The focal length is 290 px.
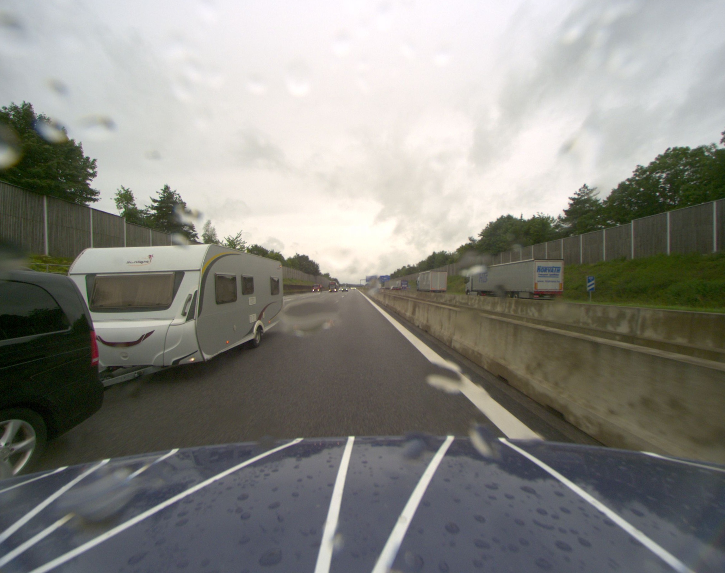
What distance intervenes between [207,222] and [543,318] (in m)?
59.4

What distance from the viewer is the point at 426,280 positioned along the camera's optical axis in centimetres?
4979

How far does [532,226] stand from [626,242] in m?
24.8

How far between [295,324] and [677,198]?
164 ft

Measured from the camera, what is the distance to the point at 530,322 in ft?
35.7

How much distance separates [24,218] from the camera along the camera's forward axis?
68.8ft

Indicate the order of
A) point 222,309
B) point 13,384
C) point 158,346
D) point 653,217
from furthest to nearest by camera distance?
point 653,217 > point 222,309 > point 158,346 > point 13,384

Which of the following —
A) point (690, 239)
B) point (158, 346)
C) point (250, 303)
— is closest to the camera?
point (158, 346)

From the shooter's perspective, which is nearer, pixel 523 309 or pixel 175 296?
pixel 175 296

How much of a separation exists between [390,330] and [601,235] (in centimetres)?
4502

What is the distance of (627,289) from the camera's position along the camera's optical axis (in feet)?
100

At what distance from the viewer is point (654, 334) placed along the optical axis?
256 inches

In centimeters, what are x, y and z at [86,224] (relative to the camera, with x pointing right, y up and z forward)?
(-2548, 568, 2606)

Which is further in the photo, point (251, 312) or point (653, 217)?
point (653, 217)

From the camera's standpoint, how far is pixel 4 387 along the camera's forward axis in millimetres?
2171

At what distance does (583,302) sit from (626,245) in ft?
52.1

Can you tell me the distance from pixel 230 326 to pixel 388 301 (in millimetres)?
15834

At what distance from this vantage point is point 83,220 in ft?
84.3

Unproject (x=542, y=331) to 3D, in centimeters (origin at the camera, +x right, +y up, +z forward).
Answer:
(593, -150, 999)

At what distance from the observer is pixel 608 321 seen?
7639 millimetres

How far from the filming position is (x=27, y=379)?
7.73 feet

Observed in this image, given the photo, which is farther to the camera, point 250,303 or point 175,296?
point 250,303

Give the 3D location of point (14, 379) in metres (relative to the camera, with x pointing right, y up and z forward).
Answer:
(-2.82, -0.75, 2.25)
